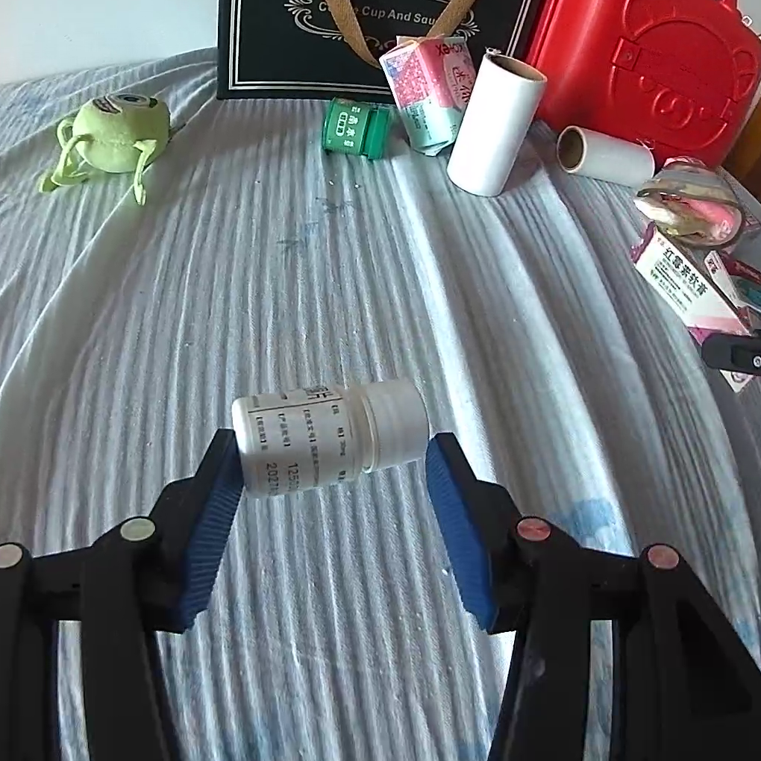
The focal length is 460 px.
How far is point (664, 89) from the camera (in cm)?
31.7
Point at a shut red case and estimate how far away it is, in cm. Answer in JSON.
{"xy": [645, 45], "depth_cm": 28.5}
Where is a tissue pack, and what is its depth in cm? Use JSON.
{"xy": [430, 89], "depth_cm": 30.1}
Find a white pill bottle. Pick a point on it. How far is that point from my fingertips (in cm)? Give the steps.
Where the fingertips would meet: at (330, 444), depth ≈ 13.1 cm
White pill bottle: at (325, 440), depth ≈ 11.1 cm
Ahead = object depth - fingertip depth = 11.1 - 13.1 = -2.0 cm
Right of the fingertips ≈ -0.1 cm
Down from the fingertips ≈ -0.6 cm
Distance = √(ahead² + right² + down²) = √((-2.0)² + (-0.1)² + (-0.6)²) = 2.1 cm
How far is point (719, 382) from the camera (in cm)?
23.8
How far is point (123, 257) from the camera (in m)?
0.234
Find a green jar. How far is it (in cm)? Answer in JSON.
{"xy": [355, 128], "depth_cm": 29.6}
